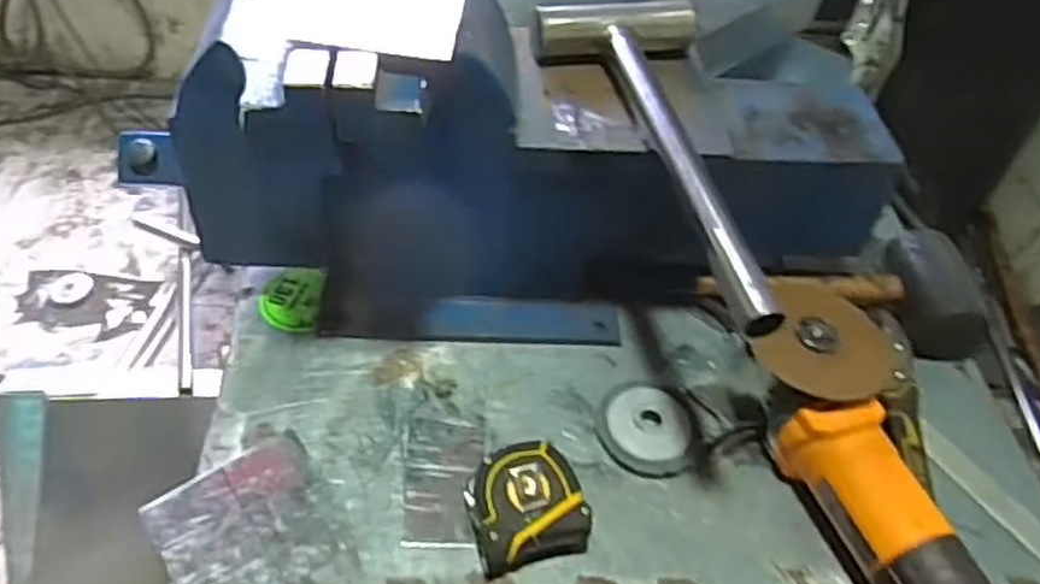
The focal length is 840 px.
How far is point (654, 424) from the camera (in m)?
0.61
